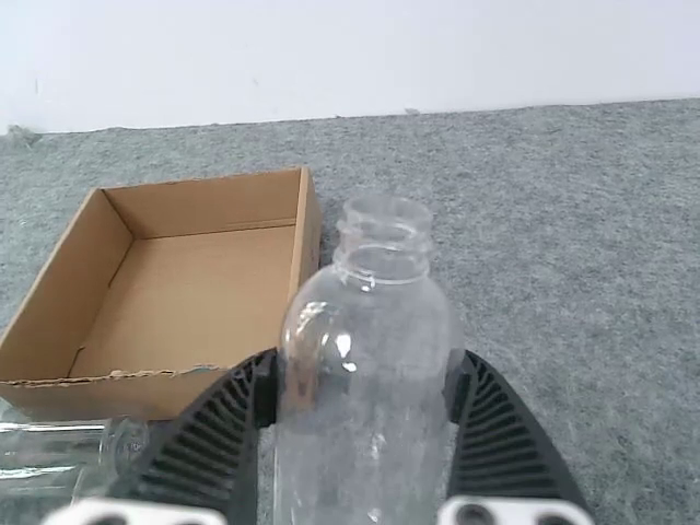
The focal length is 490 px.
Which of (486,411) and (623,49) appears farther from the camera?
(623,49)

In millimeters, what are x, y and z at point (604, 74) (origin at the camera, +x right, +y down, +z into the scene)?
(202, -157, 411)

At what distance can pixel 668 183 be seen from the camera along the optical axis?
0.35 metres

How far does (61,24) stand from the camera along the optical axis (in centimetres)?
43.2

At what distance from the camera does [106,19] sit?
0.42 m

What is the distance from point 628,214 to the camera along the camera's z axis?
0.33 m

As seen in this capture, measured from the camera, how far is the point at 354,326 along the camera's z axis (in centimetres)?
11.9

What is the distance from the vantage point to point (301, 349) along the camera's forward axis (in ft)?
0.39

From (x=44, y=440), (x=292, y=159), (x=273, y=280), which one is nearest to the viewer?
(x=44, y=440)

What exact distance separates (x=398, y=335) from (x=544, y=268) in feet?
0.71

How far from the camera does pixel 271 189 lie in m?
0.34

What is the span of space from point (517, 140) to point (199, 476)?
381 millimetres

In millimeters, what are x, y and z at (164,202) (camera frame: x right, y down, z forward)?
(-138, -43, 349)

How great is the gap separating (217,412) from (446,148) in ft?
1.14

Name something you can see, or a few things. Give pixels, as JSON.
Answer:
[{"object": "clear bottle", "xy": [376, 273]}]

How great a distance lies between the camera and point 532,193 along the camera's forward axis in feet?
1.17

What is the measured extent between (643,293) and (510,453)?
0.783ft

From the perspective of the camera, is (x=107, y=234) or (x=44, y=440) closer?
(x=44, y=440)
